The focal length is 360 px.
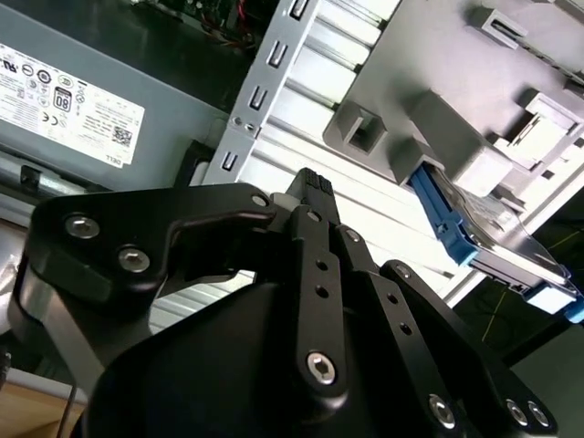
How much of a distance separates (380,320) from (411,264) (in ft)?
1.26

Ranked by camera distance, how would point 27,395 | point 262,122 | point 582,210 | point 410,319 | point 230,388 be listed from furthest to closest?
point 582,210 → point 27,395 → point 262,122 → point 410,319 → point 230,388

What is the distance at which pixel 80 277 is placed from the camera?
6.6 centimetres

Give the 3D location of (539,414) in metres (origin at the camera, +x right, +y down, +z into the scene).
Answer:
(0.057, 0.045, 0.081)

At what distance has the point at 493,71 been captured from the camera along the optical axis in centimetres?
31.6

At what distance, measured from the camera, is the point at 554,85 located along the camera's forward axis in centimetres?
31.8

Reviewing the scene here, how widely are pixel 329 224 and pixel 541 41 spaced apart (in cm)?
29.7

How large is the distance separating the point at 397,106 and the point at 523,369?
1.89 metres

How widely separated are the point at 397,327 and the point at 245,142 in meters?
0.13

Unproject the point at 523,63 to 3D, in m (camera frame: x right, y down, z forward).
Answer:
(0.202, -0.134, 0.311)

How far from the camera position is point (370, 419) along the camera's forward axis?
67mm

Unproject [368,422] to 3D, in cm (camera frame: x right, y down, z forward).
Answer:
(1.4, 3.8, 6.6)

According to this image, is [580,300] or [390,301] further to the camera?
[580,300]

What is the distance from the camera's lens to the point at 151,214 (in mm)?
85

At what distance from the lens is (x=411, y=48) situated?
1.018ft

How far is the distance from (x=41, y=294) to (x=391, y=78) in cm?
32.2

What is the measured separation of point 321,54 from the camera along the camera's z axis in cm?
32.2

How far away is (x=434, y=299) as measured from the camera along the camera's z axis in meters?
0.11

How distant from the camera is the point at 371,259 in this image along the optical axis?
119mm

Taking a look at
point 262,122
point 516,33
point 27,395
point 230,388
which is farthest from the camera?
point 27,395

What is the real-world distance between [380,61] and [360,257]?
0.26 meters

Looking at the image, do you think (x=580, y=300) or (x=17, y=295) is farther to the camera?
(x=580, y=300)
